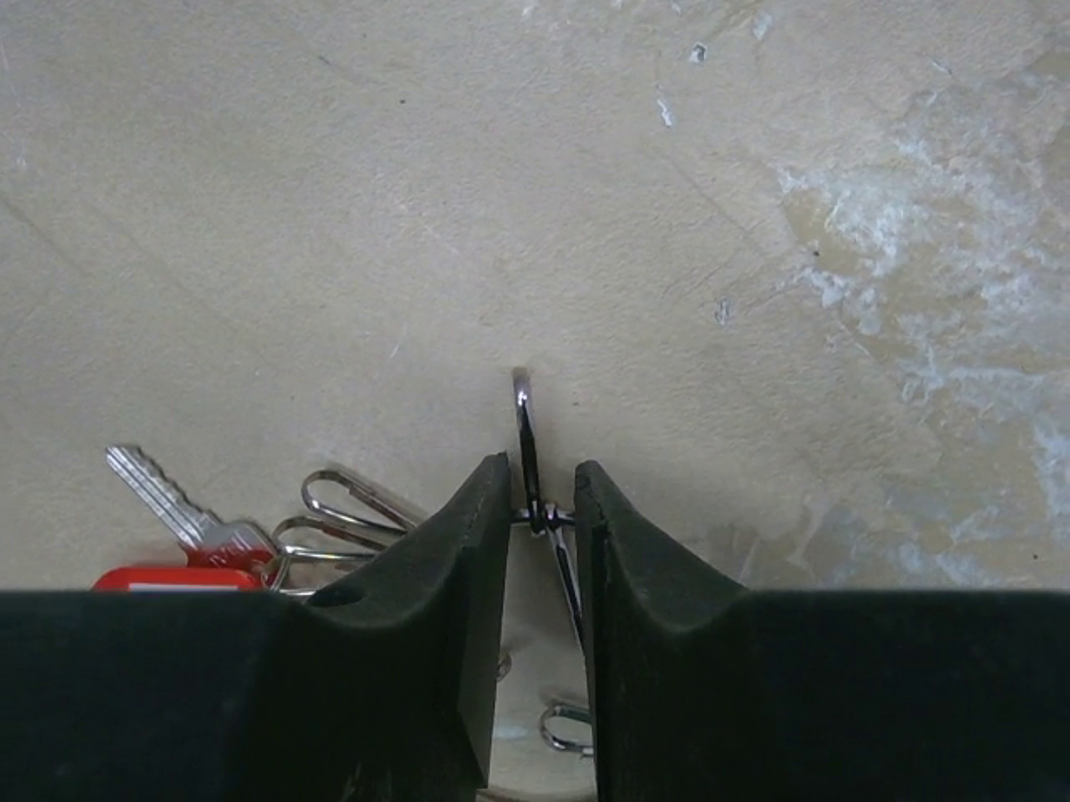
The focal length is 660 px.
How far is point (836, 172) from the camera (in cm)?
13.8
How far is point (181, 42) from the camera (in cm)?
14.4
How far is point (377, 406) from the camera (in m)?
0.15
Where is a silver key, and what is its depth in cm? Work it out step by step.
Pixel: (198, 530)
Opposite edges: (109, 464), (240, 551)
Apparent size = √((240 - 109)² + (551 - 464)²) = 157 px
Physical size ≈ 3.9 cm
Distance = focal length · physical size / apparent size = 660 · 3.9 / 157 = 16.4 cm
